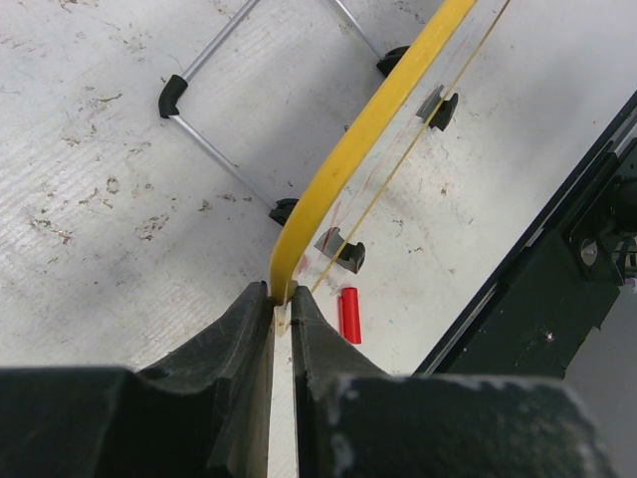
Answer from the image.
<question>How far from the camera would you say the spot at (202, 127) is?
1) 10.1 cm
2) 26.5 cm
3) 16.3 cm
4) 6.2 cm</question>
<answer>2) 26.5 cm</answer>
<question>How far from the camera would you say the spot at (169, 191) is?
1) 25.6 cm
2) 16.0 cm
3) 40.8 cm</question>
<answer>1) 25.6 cm</answer>
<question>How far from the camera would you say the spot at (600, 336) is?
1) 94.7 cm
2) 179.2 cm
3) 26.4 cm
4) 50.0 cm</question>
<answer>4) 50.0 cm</answer>
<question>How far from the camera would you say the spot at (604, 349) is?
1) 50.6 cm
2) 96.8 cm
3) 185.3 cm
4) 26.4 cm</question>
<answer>1) 50.6 cm</answer>
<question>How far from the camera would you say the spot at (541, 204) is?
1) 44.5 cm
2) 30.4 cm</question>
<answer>1) 44.5 cm</answer>
